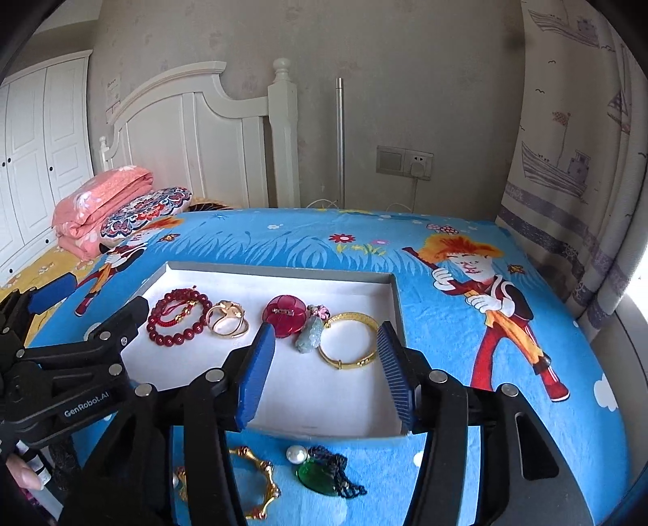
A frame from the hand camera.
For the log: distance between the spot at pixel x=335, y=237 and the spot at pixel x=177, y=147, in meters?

0.948 meters

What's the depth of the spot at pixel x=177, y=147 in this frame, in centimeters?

86.8 centimeters

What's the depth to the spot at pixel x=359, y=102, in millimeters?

636 millimeters

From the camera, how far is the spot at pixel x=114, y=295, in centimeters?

27.4 centimeters

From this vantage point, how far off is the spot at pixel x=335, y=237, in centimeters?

39.4 centimeters

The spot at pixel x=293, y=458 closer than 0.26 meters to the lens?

Yes

